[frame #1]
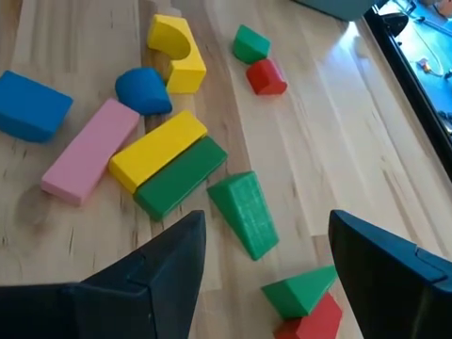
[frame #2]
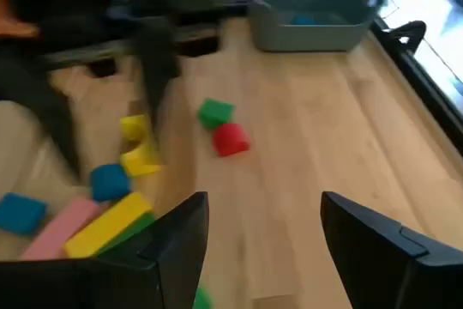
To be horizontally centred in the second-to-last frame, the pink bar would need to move right.
